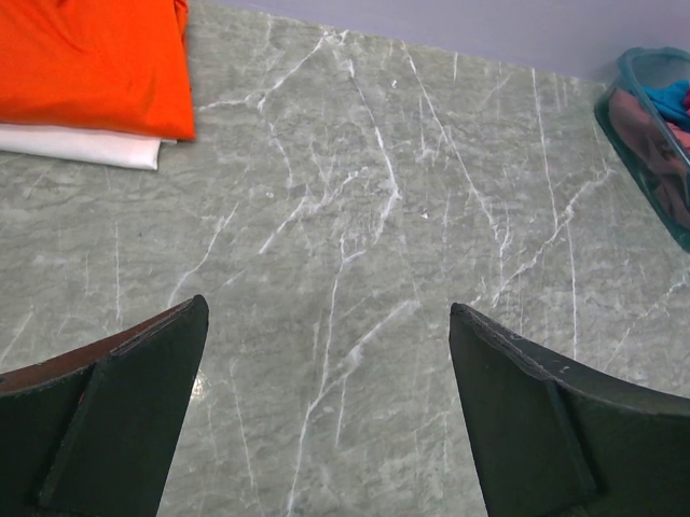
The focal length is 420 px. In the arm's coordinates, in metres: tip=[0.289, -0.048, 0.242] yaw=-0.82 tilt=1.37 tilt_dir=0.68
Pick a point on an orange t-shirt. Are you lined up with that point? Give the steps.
Orange t-shirt: at (87, 64)
Going straight down, the gripper lands at: (246, 404)
Error right in the image ≈ -0.177 m
Error up in the image ≈ 0.266 m
Image right, in the arm's axes = (cos(yaw), sin(yaw)) = (cos(-0.82), sin(-0.82)) = (0.682, -0.731)
Image up, in the arm's axes = (-sin(yaw), cos(yaw)) = (0.731, 0.682)
Move = error right × image right + error up × image up = -0.177 × (0.682, -0.731) + 0.266 × (0.731, 0.682) = (0.074, 0.311) m
Goal = tip + move = (0.289, -0.048) + (0.074, 0.311) = (0.363, 0.263) m
Distance to move = √(0.074² + 0.311²) = 0.320 m
Lined up (within 0.02 m)? 0.320 ≥ 0.02, so no
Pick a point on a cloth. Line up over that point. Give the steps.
Cloth: at (106, 148)
Going straight down, the gripper lands at: (246, 404)
Error right in the image ≈ -0.154 m
Error up in the image ≈ 0.209 m
Image right, in the arm's axes = (cos(yaw), sin(yaw)) = (cos(-0.82), sin(-0.82)) = (0.682, -0.731)
Image up, in the arm's axes = (-sin(yaw), cos(yaw)) = (0.731, 0.682)
Move = error right × image right + error up × image up = -0.154 × (0.682, -0.731) + 0.209 × (0.731, 0.682) = (0.048, 0.255) m
Goal = tip + move = (0.289, -0.048) + (0.048, 0.255) = (0.337, 0.207) m
Distance to move = √(0.048² + 0.255²) = 0.259 m
Lined up already (within 0.02 m)? 0.259 ≥ 0.02, so no
